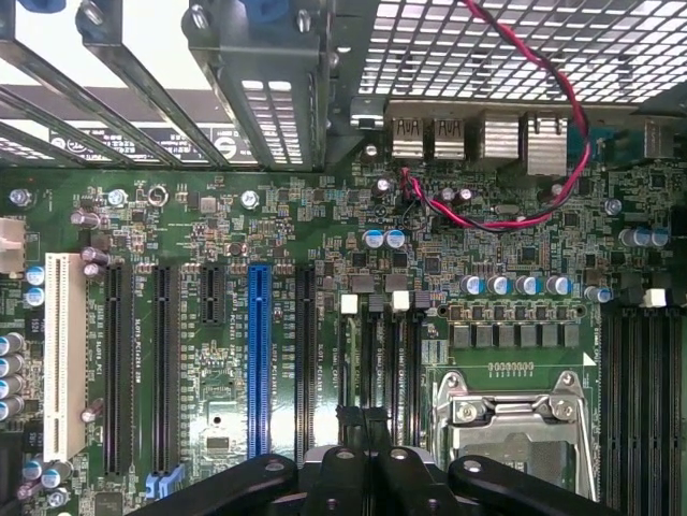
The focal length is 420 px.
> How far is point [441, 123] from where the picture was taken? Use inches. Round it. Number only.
7
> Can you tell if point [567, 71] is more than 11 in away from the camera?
no
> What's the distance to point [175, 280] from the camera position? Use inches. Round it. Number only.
7
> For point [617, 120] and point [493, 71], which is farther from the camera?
point [617, 120]
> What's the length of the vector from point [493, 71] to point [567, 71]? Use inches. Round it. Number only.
1
